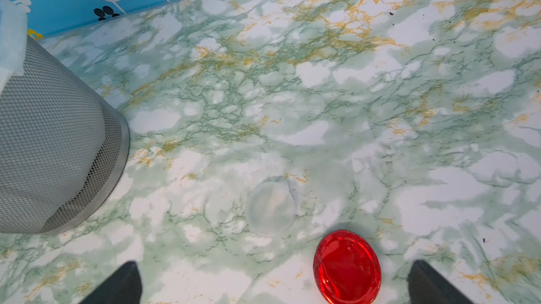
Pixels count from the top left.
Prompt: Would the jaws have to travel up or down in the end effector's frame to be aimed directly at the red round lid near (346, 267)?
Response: down

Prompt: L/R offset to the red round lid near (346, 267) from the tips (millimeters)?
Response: right: 73 millimeters

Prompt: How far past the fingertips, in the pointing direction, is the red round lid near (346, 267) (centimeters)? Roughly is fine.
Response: 11 centimeters

